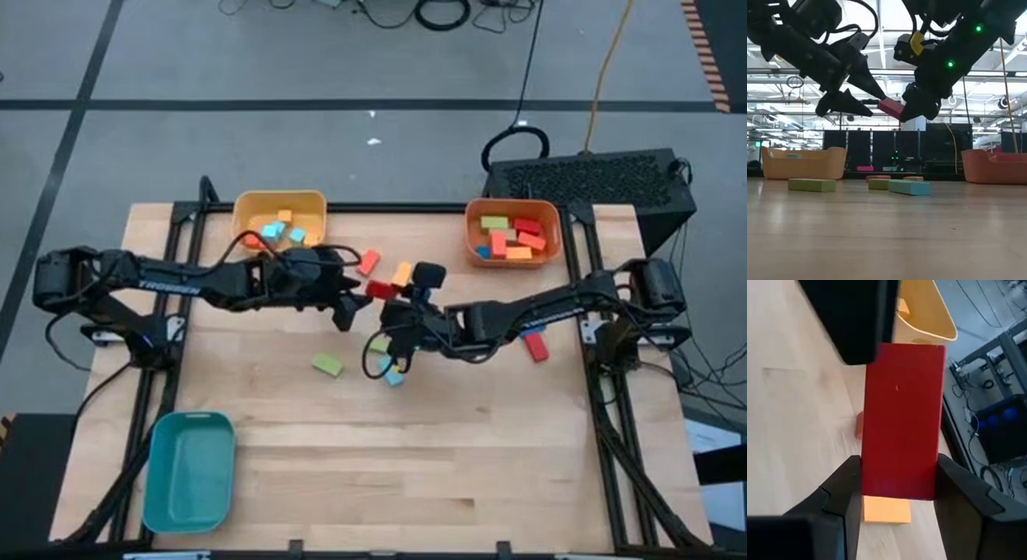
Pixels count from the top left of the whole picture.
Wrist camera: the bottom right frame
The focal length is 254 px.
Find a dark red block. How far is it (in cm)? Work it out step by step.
Location: (902, 413)
Endpoints: (897, 498), (907, 344)
Size in the image = √((907 − 897)² + (498 − 344)²) = 154 px
Real size ≈ 6.0 cm
Distance from the camera = focal length × real size ÷ size in the image = 254 × 6.0 ÷ 154 = 9.9 cm
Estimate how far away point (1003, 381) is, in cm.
272.9
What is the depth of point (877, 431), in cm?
9.9
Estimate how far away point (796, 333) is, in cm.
27.6
